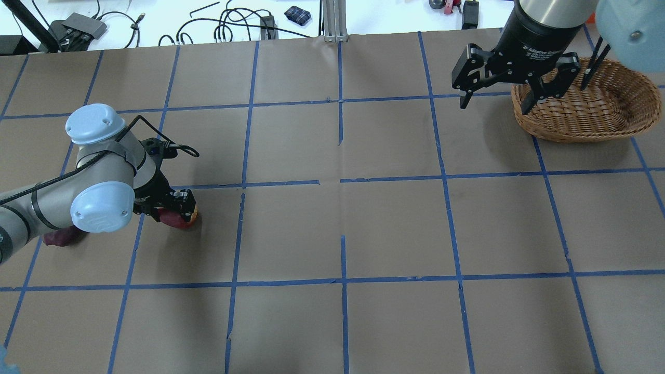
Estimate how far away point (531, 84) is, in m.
0.481
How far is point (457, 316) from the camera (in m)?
0.744
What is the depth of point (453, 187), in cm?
86.2
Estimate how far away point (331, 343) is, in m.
0.734
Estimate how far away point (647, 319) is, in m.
0.723
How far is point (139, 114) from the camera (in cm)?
99.2
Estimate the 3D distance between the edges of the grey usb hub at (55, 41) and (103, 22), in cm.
16.2
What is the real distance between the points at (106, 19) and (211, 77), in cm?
58.7
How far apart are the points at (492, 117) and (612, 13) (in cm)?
70.7
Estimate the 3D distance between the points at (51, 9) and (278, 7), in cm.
83.8
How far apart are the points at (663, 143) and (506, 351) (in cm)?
65.0
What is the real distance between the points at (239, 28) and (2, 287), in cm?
96.2
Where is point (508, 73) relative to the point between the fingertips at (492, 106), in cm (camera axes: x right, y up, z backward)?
-1.8, 2.3, 8.7
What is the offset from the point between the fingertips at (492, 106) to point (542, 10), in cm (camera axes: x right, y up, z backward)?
-2.7, 5.9, 18.0
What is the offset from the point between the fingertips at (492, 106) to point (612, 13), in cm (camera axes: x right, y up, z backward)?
-4.0, 0.3, 29.1
